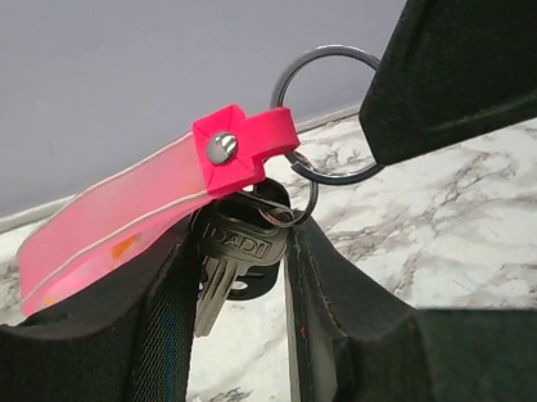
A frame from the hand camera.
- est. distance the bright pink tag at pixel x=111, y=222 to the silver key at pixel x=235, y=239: 3 cm
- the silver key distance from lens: 13 cm
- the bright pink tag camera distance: 12 cm
